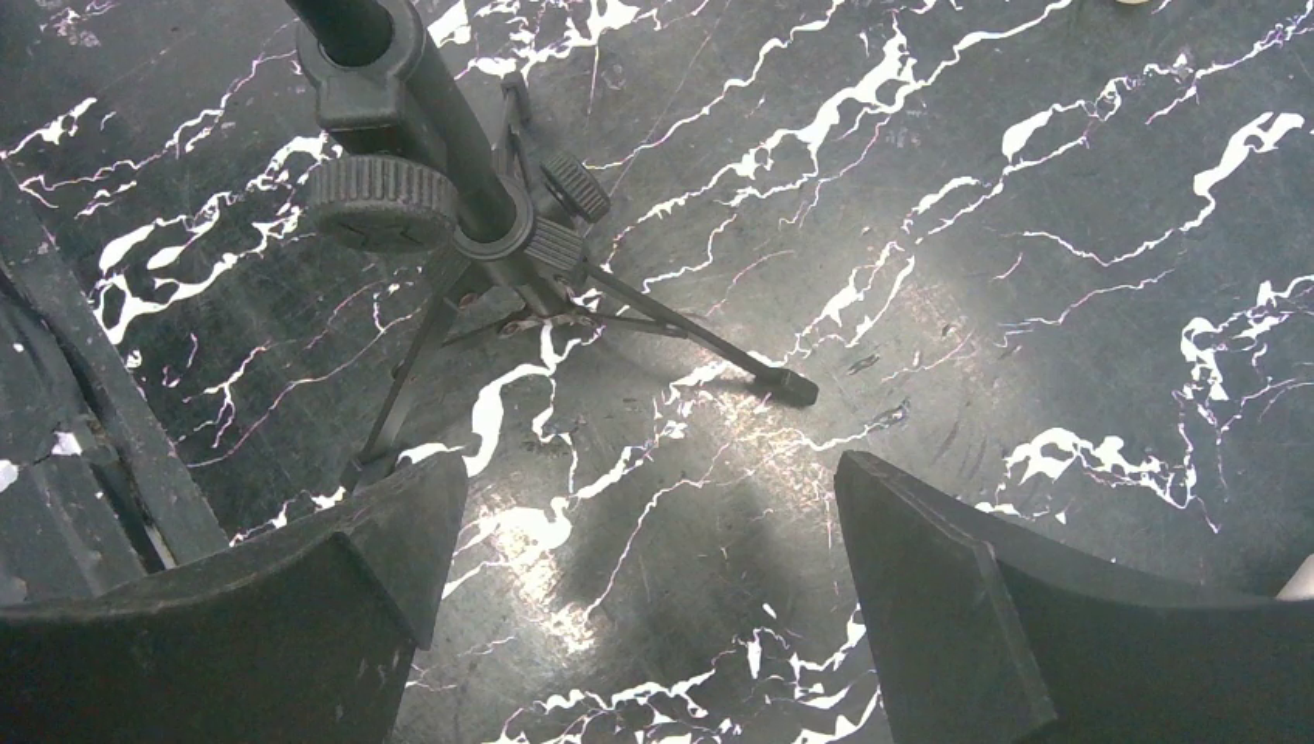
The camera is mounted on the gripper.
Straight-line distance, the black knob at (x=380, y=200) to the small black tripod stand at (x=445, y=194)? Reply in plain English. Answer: My estimate is 0.4 inches.
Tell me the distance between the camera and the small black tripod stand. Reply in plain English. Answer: It's about 4.1 inches away.
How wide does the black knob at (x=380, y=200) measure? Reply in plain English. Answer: Just about 0.8 inches.
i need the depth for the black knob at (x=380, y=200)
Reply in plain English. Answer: Its depth is about 3.8 inches.
